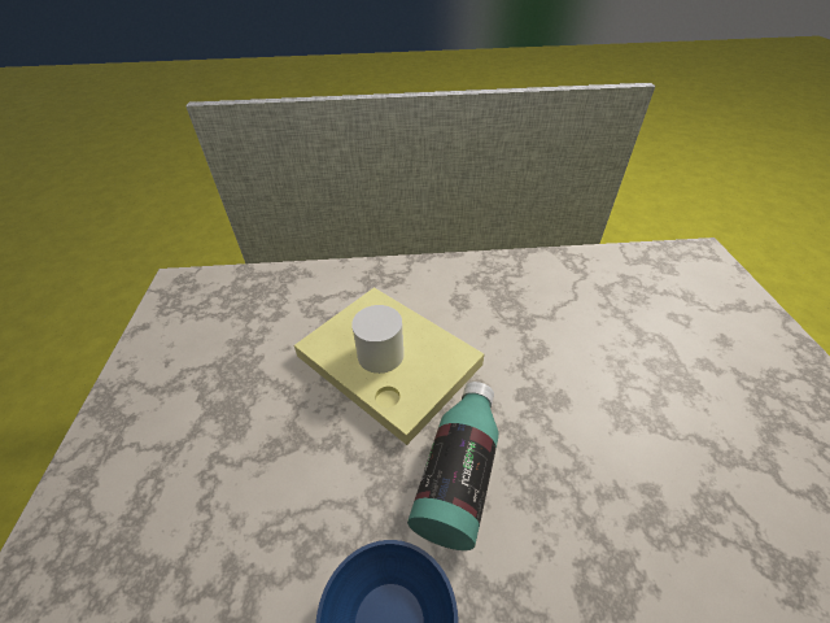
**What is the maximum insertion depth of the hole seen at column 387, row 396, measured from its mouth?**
0.8cm.

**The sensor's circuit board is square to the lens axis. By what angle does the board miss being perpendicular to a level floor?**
45 degrees.

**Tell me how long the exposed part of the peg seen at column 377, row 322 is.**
5.2cm.

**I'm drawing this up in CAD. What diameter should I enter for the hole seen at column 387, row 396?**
2.6cm.

